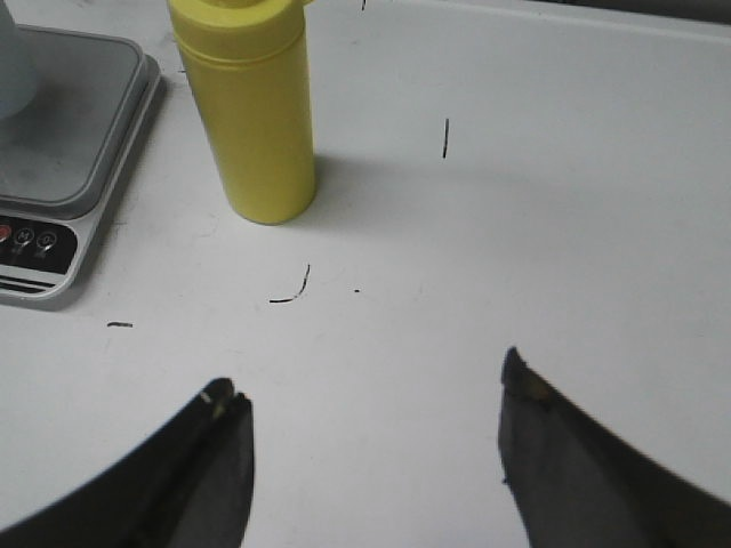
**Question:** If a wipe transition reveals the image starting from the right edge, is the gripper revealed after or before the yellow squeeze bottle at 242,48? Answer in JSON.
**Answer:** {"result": "before"}

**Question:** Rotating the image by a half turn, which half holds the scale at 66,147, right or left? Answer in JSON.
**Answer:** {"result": "right"}

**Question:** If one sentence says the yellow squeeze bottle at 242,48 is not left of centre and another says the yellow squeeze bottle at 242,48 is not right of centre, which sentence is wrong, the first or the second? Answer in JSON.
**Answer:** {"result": "the first"}

